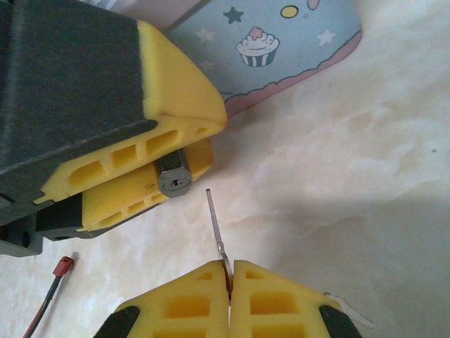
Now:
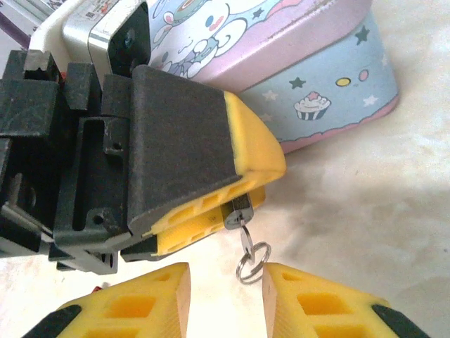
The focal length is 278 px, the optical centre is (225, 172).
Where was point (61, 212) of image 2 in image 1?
out of view
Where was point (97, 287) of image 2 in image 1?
[64, 258]
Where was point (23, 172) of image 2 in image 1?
out of view
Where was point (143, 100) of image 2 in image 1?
moved
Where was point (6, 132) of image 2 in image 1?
out of view
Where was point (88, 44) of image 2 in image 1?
out of view
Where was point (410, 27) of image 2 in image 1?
out of view
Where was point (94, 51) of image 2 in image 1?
out of view
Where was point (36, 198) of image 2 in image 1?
out of view
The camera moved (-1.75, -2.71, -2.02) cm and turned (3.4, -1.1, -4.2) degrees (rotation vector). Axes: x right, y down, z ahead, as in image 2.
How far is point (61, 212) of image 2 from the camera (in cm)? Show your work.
In image 1: out of view, so can't triangulate
Depth ≈ 8.3 cm
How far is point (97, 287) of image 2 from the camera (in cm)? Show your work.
In image 1: (64, 258)
Lens distortion: small
Without the rotation = (64, 258) rotated by (-3.4, 1.1, 4.2) degrees = (62, 263)
Disparity in x = 62 - 97 = -35 px
Pixels from centre = 62 - 225 = -163 px
Depth = (focal length * move right - pixels from centre * move ahead) / disparity = (278 * (-1.75) - (-163) * (-2.02)) / (-35) = (-486.5 - 329.26) / (-35) = -815.76 / (-35) = 23.3 cm
